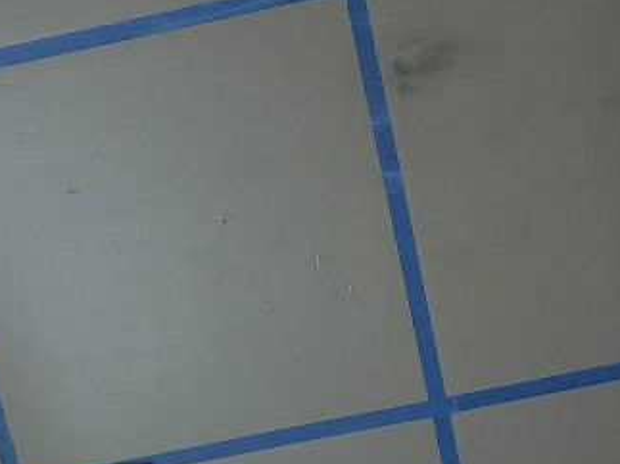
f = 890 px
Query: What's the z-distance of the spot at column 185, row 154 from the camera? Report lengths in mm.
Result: It's about 469 millimetres away.
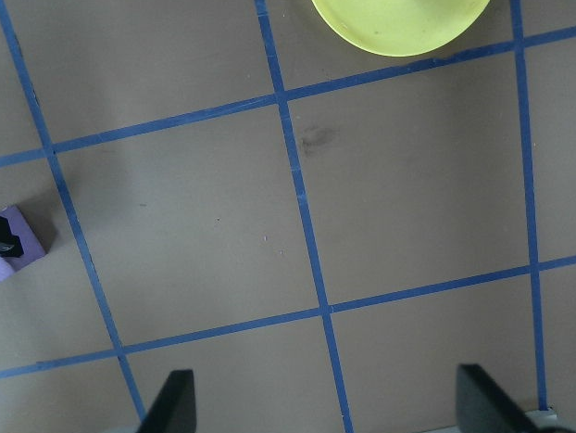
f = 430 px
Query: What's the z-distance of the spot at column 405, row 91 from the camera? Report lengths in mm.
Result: It's about 426 millimetres away.
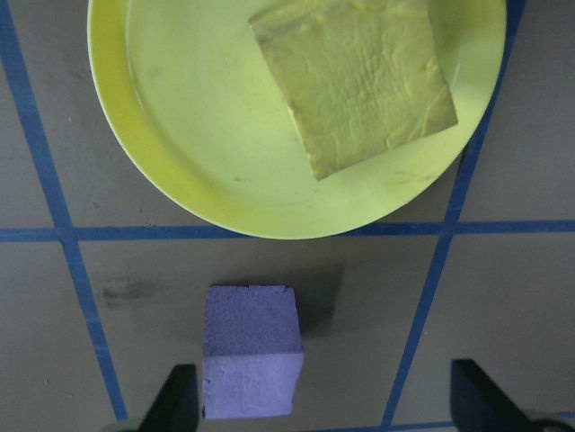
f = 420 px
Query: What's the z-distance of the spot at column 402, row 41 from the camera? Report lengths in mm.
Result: It's about 149 millimetres away.
